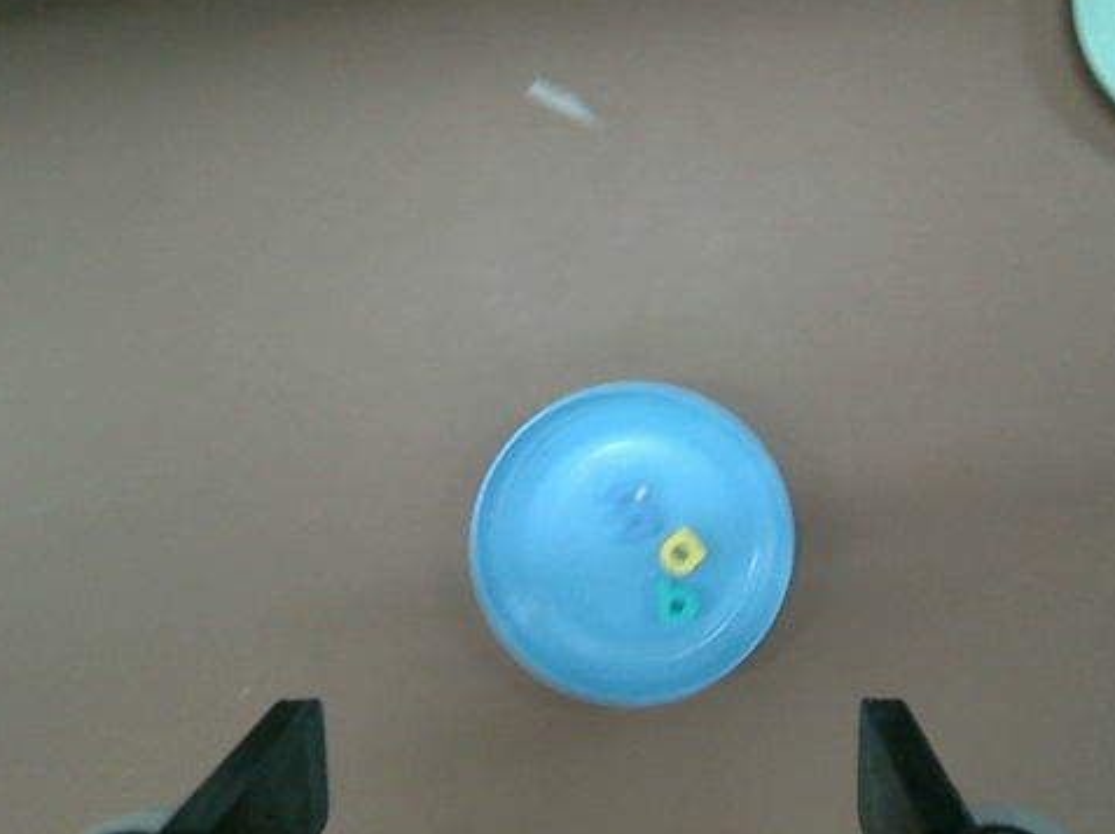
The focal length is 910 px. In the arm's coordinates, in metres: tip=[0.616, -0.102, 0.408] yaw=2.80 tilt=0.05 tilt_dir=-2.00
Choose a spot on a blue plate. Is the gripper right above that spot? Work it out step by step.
Blue plate: pixel (622, 466)
Where the gripper would land: (634, 453)
Offset right in the image ≈ -0.008 m
Offset up in the image ≈ -0.007 m
Image right, in the arm's axes = (cos(yaw), sin(yaw)) = (cos(2.80), sin(2.80)) = (-0.942, 0.335)
Image up, in the arm's axes = (-sin(yaw), cos(yaw)) = (-0.335, -0.942)
Move = offset right × image right + offset up × image up = -0.008 × (-0.942, 0.335) + (-0.007) × (-0.335, -0.942) = (0.010, 0.004) m
Goal = tip + move = (0.616, -0.102) + (0.010, 0.004) = (0.626, -0.098) m
Length of the move = √(0.010² + 0.004²) = 0.011 m
Lined up (within 0.02 m)? 0.011 < 0.02, so yes
